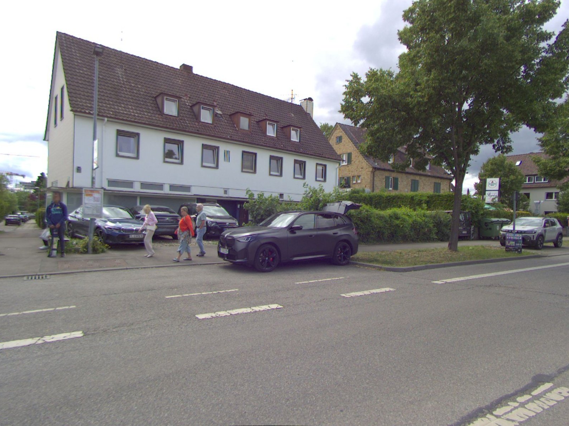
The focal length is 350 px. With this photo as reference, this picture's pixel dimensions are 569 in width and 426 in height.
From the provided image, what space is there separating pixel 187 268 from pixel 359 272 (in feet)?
14.8

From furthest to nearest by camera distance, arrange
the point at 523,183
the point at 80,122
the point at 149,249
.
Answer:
the point at 523,183, the point at 80,122, the point at 149,249

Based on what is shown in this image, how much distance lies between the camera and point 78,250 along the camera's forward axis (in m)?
10.5

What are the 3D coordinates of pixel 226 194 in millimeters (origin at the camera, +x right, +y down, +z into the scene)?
(-3835, -1171, 23007)

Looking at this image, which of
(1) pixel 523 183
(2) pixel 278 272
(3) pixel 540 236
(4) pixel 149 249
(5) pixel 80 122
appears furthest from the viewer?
(1) pixel 523 183

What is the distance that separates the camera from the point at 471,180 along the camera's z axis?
193ft

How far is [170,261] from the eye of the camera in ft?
33.3

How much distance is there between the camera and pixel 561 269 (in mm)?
10649

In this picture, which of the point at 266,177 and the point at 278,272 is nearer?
the point at 278,272

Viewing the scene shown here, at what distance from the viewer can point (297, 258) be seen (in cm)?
1154

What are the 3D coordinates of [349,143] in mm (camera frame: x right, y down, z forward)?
(7529, -7722, 40914)

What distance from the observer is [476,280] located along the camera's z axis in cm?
839

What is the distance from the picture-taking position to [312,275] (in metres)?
8.62

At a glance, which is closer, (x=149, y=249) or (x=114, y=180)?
(x=149, y=249)

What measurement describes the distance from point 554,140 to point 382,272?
2321 centimetres

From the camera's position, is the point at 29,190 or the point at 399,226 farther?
the point at 29,190

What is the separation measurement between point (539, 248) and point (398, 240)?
20.9 feet

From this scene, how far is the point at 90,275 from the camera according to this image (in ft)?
25.8

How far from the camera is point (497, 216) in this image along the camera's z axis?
81.4ft

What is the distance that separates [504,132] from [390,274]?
399 inches

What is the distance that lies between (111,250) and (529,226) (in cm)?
1977

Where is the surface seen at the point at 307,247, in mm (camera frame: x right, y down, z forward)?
(649, 965, 10280)

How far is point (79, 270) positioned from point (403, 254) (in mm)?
10276
